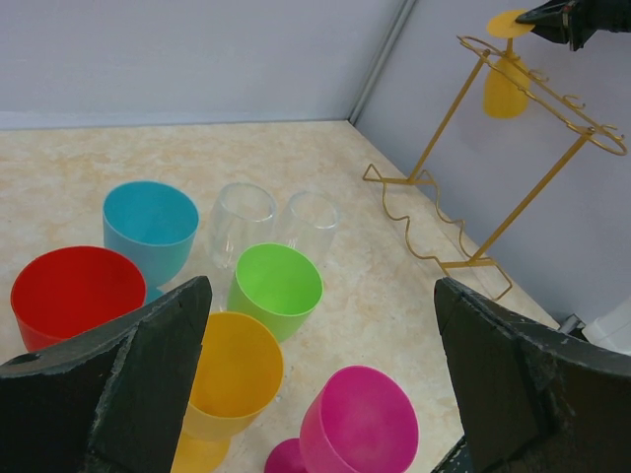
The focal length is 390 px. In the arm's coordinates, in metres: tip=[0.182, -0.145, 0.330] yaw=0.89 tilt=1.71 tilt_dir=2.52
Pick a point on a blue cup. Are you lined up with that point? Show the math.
Blue cup: pixel (150, 217)
Going straight down, the gripper lands: below the picture
Gap right in the picture ≈ -0.124 m
Gap up in the picture ≈ 0.209 m
Picture right, in the arm's axes = (cos(yaw), sin(yaw)) = (cos(0.89), sin(0.89)) = (0.629, 0.777)
Picture up, in the arm's axes = (-sin(yaw), cos(yaw)) = (-0.777, 0.629)
Move = gap right * picture right + gap up * picture up = -0.124 * (0.629, 0.777) + 0.209 * (-0.777, 0.629) = (-0.240, 0.035) m
Goal = tip + move = (0.182, -0.145) + (-0.240, 0.035) = (-0.058, -0.110) m
Distance to move = sqrt((-0.240)^2 + 0.035^2) = 0.243 m
Lined up (within 0.02 m)? 0.243 >= 0.02, so no
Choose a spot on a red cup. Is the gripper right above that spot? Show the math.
Red cup: pixel (73, 290)
Going straight down, the gripper lands: below the picture
Gap right in the picture ≈ -0.148 m
Gap up in the picture ≈ 0.102 m
Picture right, in the arm's axes = (cos(yaw), sin(yaw)) = (cos(0.89), sin(0.89)) = (0.629, 0.777)
Picture up, in the arm's axes = (-sin(yaw), cos(yaw)) = (-0.777, 0.629)
Move = gap right * picture right + gap up * picture up = -0.148 * (0.629, 0.777) + 0.102 * (-0.777, 0.629) = (-0.172, -0.051) m
Goal = tip + move = (0.182, -0.145) + (-0.172, -0.051) = (0.010, -0.196) m
Distance to move = sqrt((-0.172)^2 + (-0.051)^2) = 0.179 m
Lined up (within 0.02 m)? 0.179 >= 0.02, so no
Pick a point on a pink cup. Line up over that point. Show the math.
Pink cup: pixel (360, 428)
Going straight down, the gripper lands: below the picture
Gap right in the picture ≈ 0.113 m
Gap up in the picture ≈ 0.046 m
Picture right, in the arm's axes = (cos(yaw), sin(yaw)) = (cos(0.89), sin(0.89)) = (0.629, 0.777)
Picture up, in the arm's axes = (-sin(yaw), cos(yaw)) = (-0.777, 0.629)
Move = gap right * picture right + gap up * picture up = 0.113 * (0.629, 0.777) + 0.046 * (-0.777, 0.629) = (0.035, 0.117) m
Goal = tip + move = (0.182, -0.145) + (0.035, 0.117) = (0.217, -0.028) m
Distance to move = sqrt(0.035^2 + 0.117^2) = 0.122 m
Lined up before the move (within 0.02 m)? 0.122 >= 0.02, so no
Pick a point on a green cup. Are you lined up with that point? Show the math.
Green cup: pixel (277, 288)
Going straight down, the gripper lands: below the picture
Gap right in the picture ≈ 0.021 m
Gap up in the picture ≈ 0.170 m
Picture right, in the arm's axes = (cos(yaw), sin(yaw)) = (cos(0.89), sin(0.89)) = (0.629, 0.777)
Picture up, in the arm's axes = (-sin(yaw), cos(yaw)) = (-0.777, 0.629)
Move = gap right * picture right + gap up * picture up = 0.021 * (0.629, 0.777) + 0.170 * (-0.777, 0.629) = (-0.119, 0.123) m
Goal = tip + move = (0.182, -0.145) + (-0.119, 0.123) = (0.063, -0.022) m
Distance to move = sqrt((-0.119)^2 + 0.123^2) = 0.171 m
Lined up (within 0.02 m)? 0.171 >= 0.02, so no
